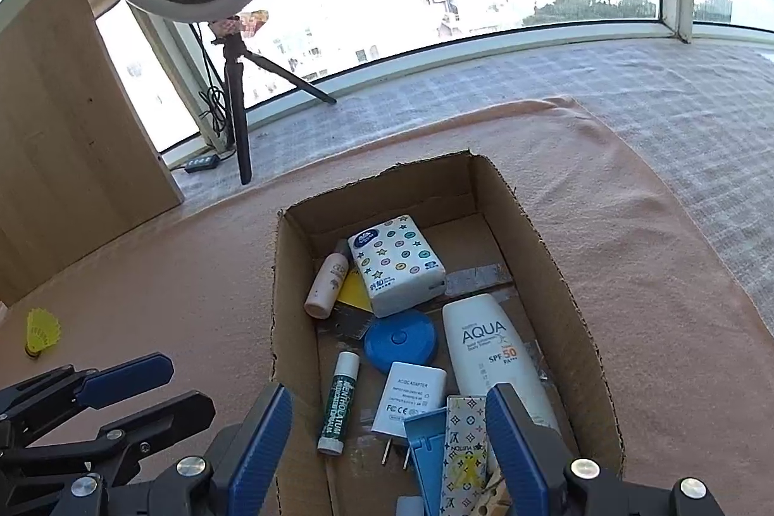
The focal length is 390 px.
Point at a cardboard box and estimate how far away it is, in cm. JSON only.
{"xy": [588, 357], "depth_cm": 18.1}
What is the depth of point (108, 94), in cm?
36.9
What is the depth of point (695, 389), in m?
0.197
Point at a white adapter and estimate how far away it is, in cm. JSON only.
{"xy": [407, 398], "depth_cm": 22.0}
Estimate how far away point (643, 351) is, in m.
0.225
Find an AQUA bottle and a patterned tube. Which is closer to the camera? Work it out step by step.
AQUA bottle: at (490, 357), depth ~ 21.8 cm
Patterned tube: at (464, 458), depth ~ 18.3 cm
Comparison: 18.3 < 21.8
Closer to the camera: patterned tube
